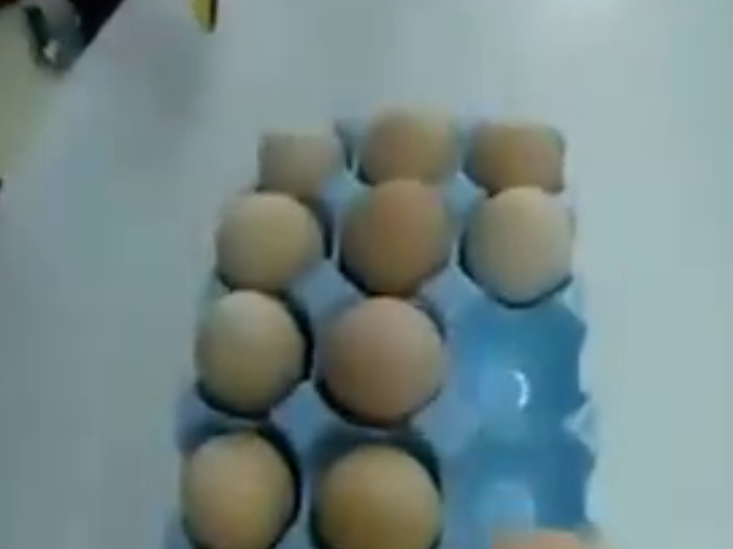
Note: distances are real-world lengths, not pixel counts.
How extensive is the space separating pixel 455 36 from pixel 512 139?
0.15 meters

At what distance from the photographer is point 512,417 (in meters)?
0.18

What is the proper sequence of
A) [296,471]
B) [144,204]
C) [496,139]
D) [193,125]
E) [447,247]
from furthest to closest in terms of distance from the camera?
[193,125] → [144,204] → [496,139] → [447,247] → [296,471]

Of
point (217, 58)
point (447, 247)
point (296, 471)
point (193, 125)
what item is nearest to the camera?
point (296, 471)

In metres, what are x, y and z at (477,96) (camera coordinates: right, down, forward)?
(0.057, -0.099, 0.301)

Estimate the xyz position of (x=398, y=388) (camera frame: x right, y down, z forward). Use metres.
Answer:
(0.009, 0.034, 0.169)

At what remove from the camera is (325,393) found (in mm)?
180

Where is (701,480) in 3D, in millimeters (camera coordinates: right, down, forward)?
(122, 78, 176)

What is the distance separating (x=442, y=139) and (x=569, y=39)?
0.17 m

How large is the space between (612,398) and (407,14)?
0.28 meters

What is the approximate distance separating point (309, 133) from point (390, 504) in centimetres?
15.4

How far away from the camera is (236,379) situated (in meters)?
0.18

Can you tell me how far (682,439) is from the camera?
0.19 meters

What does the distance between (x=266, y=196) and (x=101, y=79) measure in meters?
0.25

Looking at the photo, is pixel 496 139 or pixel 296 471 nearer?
pixel 296 471

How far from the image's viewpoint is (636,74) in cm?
30.3

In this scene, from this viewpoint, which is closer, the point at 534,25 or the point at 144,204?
the point at 144,204

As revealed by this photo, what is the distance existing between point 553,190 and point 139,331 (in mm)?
190

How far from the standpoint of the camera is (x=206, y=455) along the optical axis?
0.556ft

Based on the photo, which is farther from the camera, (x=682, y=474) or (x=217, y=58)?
(x=217, y=58)

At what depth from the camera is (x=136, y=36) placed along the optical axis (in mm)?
398

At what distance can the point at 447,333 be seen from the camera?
0.621 feet

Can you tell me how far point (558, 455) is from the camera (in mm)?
168
